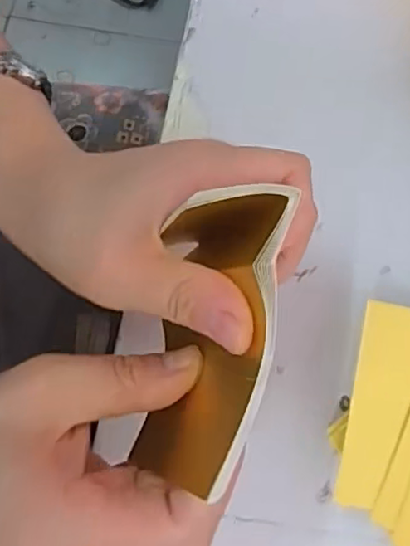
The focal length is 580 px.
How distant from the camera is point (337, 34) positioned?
0.992 ft

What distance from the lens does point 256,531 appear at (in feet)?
0.958

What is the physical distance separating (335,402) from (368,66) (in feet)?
0.568

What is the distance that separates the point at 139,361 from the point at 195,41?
0.175 m

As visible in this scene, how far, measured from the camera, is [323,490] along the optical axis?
11.37 inches

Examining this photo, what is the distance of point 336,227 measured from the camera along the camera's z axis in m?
0.294

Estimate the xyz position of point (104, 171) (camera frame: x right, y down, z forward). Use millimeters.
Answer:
(-37, -40, 223)

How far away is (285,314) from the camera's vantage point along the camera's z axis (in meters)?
0.295

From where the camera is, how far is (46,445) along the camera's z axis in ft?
0.698

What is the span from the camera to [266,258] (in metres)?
0.193

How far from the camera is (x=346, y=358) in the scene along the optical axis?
0.289 meters

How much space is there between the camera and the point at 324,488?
289 millimetres

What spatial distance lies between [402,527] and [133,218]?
16.9cm

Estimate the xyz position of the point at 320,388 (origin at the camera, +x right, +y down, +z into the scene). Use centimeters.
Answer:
(5.5, 5.0, 29.0)

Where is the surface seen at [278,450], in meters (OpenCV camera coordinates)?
(0.035, 0.075, 0.292)
